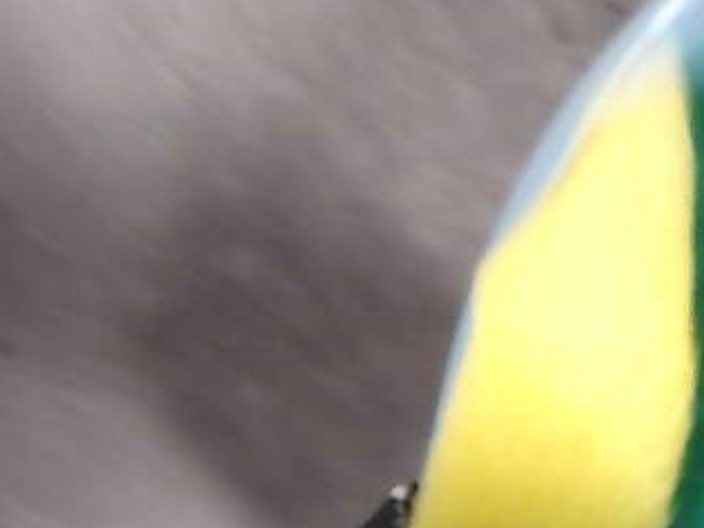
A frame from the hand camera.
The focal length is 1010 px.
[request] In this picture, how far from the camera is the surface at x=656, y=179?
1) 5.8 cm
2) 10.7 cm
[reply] 2)
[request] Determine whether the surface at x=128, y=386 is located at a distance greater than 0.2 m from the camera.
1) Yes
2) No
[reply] 1)
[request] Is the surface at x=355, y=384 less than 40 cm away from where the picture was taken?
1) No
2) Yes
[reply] 2)
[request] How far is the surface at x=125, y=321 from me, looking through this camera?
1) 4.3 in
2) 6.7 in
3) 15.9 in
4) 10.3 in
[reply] 4)
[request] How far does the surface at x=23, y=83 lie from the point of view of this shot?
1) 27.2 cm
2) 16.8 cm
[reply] 1)
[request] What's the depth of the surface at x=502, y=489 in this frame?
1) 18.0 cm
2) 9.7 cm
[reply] 2)
